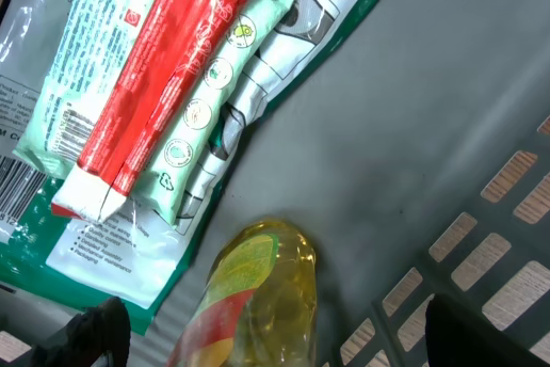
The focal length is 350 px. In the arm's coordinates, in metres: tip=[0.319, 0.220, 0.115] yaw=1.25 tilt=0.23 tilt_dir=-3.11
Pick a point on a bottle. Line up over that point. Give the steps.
Bottle: pixel (246, 340)
Where the gripper would land: (297, 226)
Offset right in the picture ≈ -0.010 m
Offset up in the picture ≈ -0.008 m
Picture right, in the arm's axes = (cos(yaw), sin(yaw)) = (cos(1.25), sin(1.25)) = (0.315, 0.949)
Picture up, in the arm's axes = (-sin(yaw), cos(yaw)) = (-0.949, 0.315)
Move = offset right × picture right + offset up × picture up = -0.010 × (0.315, 0.949) + (-0.008) × (-0.949, 0.315) = (0.004, -0.012) m
Goal = tip + move = (0.319, 0.220) + (0.004, -0.012) = (0.323, 0.208) m
Length of the move = √(0.004² + (-0.012)²) = 0.013 m
Lined up to begin with (within 0.02 m)? 0.013 < 0.02, so yes
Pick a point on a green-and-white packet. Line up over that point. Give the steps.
Green-and-white packet: pixel (159, 190)
Where the gripper would land: (297, 226)
Offset right in the picture ≈ -0.064 m
Offset up in the picture ≈ 0.018 m
Picture right, in the arm's axes = (cos(yaw), sin(yaw)) = (cos(1.25), sin(1.25)) = (0.315, 0.949)
Picture up, in the arm's axes = (-sin(yaw), cos(yaw)) = (-0.949, 0.315)
Move = offset right × picture right + offset up × picture up = -0.064 × (0.315, 0.949) + 0.018 × (-0.949, 0.315) = (-0.037, -0.055) m
Goal = tip + move = (0.319, 0.220) + (-0.037, -0.055) = (0.282, 0.165) m
Length of the move = √((-0.037)² + (-0.055)²) = 0.066 m
Lined up to begin with (within 0.02 m)? 0.066 ≥ 0.02, so no
